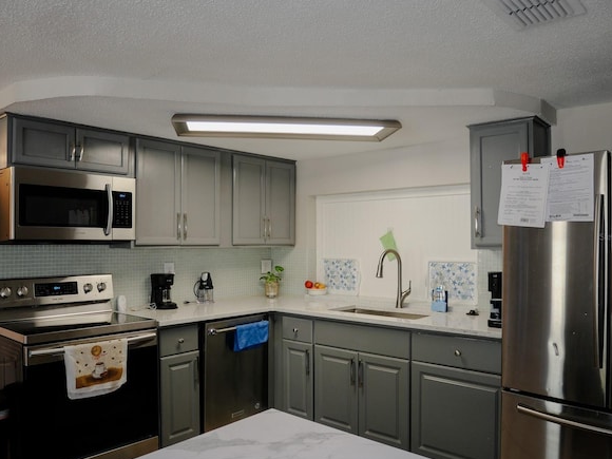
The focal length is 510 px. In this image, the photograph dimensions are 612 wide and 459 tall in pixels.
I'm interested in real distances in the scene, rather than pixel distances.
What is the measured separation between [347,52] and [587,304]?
4.94 feet

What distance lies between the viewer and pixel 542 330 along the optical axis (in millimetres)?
2368

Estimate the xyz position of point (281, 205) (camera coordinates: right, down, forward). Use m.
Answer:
(-0.21, -0.21, 4.36)

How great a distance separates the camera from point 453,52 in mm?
2178

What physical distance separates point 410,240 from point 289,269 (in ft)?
3.92

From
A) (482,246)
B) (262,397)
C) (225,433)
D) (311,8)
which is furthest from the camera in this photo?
(262,397)

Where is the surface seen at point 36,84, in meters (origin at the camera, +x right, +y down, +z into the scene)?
(-1.33, -0.71, 2.52)

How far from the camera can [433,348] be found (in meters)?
2.95

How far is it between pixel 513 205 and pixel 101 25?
1983 millimetres

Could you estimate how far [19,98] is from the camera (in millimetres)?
2544

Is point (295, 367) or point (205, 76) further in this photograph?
point (295, 367)

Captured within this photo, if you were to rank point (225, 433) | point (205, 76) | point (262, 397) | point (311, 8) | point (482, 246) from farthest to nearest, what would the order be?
point (262, 397), point (482, 246), point (205, 76), point (311, 8), point (225, 433)

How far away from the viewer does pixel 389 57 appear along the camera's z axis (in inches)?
87.7

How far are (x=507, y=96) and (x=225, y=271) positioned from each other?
2.56m

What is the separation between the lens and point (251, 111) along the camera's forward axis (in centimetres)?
279

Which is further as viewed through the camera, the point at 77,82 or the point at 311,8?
the point at 77,82

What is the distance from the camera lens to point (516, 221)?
8.21ft

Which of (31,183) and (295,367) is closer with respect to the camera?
(31,183)

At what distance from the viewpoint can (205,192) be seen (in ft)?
12.4

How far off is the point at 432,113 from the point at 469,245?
114cm

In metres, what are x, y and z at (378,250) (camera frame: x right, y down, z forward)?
(0.57, 0.17, 4.05)

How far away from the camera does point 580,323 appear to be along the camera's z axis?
226 cm

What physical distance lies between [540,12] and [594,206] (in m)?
0.90
